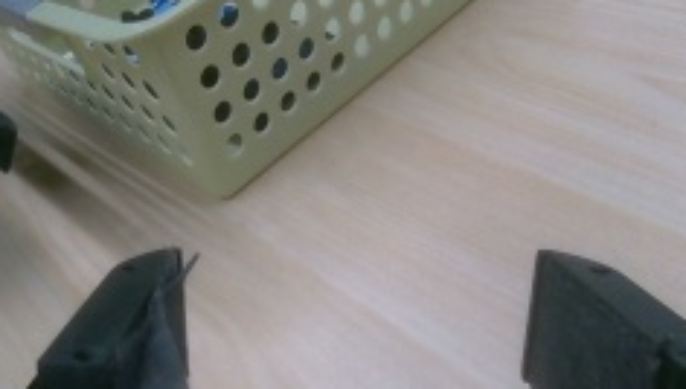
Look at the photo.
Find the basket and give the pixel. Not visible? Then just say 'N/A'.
<295, 33>
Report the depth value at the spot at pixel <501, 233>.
Its depth is about 218mm.
